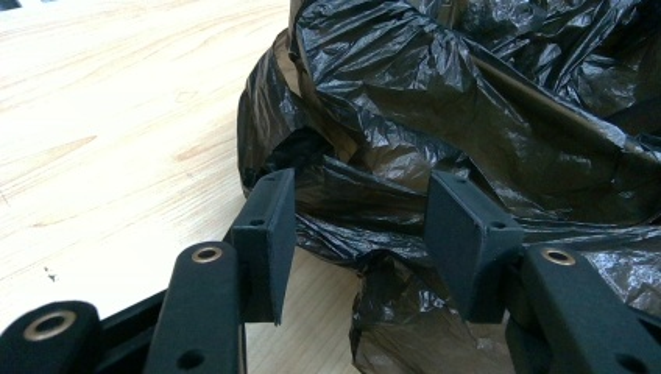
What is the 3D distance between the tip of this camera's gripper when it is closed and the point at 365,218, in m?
0.03

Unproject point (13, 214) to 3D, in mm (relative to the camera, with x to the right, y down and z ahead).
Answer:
(-192, 16, 204)

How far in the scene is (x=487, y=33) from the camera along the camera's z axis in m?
0.17

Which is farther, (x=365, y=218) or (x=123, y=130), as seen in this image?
(x=123, y=130)

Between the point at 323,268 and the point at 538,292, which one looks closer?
the point at 538,292

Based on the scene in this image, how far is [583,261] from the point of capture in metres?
0.07

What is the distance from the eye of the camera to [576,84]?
0.607 ft

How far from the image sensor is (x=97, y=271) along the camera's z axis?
0.628ft

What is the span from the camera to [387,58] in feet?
0.48

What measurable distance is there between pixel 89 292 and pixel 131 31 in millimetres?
258

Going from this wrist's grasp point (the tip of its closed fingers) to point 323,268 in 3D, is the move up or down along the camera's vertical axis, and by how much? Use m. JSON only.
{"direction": "down", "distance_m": 0.043}

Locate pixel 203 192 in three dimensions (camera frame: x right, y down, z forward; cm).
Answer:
(-8.7, 0.3, 23.1)

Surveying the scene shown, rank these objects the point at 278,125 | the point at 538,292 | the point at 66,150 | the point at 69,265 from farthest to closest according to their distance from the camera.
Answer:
1. the point at 66,150
2. the point at 69,265
3. the point at 278,125
4. the point at 538,292

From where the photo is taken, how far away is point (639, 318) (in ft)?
0.19

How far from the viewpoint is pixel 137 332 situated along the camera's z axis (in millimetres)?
63

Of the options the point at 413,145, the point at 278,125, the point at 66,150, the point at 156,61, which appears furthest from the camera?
the point at 156,61

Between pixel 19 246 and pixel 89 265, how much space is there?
4.2 cm

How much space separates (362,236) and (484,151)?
0.06m

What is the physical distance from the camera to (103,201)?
21.7 cm

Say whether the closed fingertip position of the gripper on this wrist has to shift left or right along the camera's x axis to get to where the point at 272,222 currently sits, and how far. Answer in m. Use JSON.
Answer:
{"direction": "left", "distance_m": 0.023}

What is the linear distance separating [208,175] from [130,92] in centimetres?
11.0

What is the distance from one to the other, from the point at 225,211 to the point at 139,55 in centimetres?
18.9

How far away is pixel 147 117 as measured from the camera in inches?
10.38

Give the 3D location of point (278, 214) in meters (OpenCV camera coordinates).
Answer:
(-0.013, 0.006, 0.082)

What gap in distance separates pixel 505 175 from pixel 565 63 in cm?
8.5

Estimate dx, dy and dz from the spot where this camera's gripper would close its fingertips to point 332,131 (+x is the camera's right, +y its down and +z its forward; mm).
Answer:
(-9, -31, 32)
